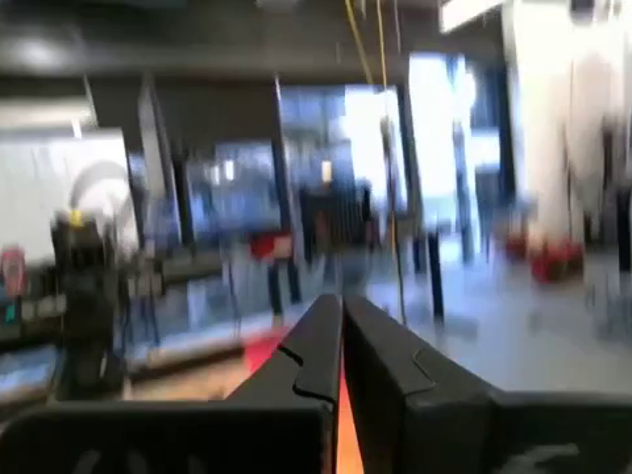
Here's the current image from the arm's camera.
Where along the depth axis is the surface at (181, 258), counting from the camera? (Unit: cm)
118.1cm
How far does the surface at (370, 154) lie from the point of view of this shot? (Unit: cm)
388.8cm
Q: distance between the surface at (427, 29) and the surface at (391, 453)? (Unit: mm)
4526mm
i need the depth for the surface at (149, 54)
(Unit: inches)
122.4in
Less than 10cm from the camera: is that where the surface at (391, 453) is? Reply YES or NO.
YES
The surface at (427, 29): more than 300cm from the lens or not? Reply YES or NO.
YES
